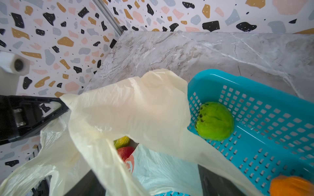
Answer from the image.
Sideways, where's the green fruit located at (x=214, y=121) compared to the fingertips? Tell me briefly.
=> Estimate: 4.4 inches to the right.
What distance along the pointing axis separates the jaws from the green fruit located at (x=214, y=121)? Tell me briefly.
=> Around 3.9 inches forward.
